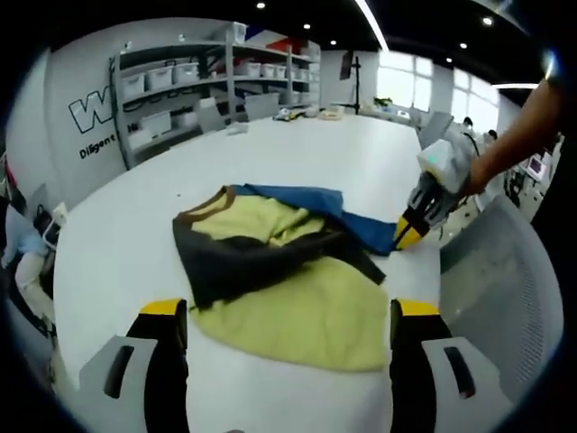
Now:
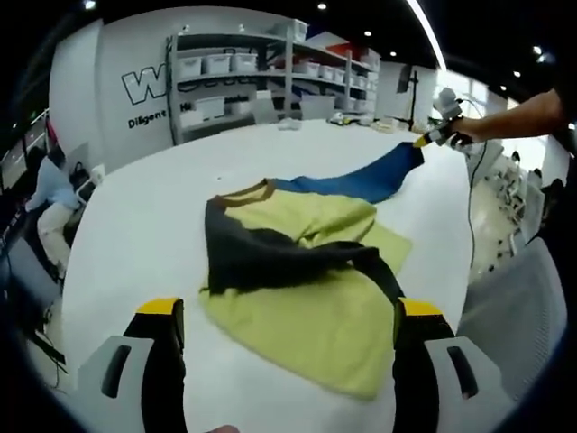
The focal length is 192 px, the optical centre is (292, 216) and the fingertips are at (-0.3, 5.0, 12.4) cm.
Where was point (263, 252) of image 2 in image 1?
[238, 259]
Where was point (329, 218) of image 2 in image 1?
[292, 214]
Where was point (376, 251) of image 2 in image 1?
[344, 236]
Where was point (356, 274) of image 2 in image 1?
[330, 261]
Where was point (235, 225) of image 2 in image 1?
[205, 238]
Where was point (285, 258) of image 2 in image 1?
[260, 260]
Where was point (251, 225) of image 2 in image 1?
[219, 235]
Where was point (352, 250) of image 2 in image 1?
[321, 240]
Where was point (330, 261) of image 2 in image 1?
[303, 254]
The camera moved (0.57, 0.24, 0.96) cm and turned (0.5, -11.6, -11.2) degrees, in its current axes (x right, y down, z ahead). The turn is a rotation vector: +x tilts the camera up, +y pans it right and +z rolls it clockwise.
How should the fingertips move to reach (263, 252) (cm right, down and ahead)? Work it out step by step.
Match in image 1: (238, 259)
Lens distortion: small
Without the rotation = (238, 259) rotated by (-0.5, 11.6, 11.2) degrees = (271, 252)
Parallax in x = 271 − 263 = 8 px, too small to triangulate
Estimated depth ≈ 22.2 cm
Right of the camera = (x − centre x) × depth / focal length = (263 − 292) × 22.2 / 192 = -3.4 cm
Down from the camera = (y − centre y) × depth / focal length = (252 − 216) × 22.2 / 192 = 4.2 cm
From the fingertips = (right, down, depth) − fingertips = (-3.4, 4.2, 22.2) − (-0.3, 5.0, 12.4) = (-3.1, -0.8, 9.8) cm
Between the fingers? no
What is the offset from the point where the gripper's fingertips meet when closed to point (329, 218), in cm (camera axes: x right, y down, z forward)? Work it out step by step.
Match in image 1: (292, 214)
Lens distortion: small
Without the rotation = (292, 214) rotated by (-0.5, 11.6, 11.2) degrees = (331, 220)
Parallax in x = 331 − 329 = 2 px, too small to triangulate
Estimated depth ≈ 31.6 cm
Right of the camera = (x − centre x) × depth / focal length = (329 − 292) × 31.6 / 192 = 6.1 cm
Down from the camera = (y − centre y) × depth / focal length = (218 − 216) × 31.6 / 192 = 0.3 cm
From the fingertips = (right, down, depth) − fingertips = (6.1, 0.3, 31.6) − (-0.3, 5.0, 12.4) = (6.4, -4.7, 19.2) cm
Between the fingers? no
